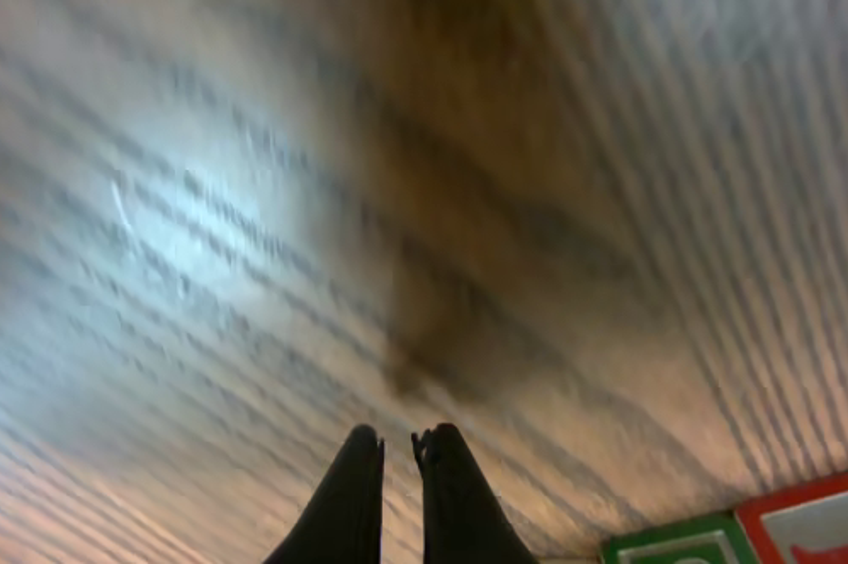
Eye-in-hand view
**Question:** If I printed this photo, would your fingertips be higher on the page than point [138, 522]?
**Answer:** yes

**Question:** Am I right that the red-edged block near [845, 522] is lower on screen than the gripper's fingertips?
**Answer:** yes

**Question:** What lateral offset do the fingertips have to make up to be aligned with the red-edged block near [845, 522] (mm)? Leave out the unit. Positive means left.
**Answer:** -88

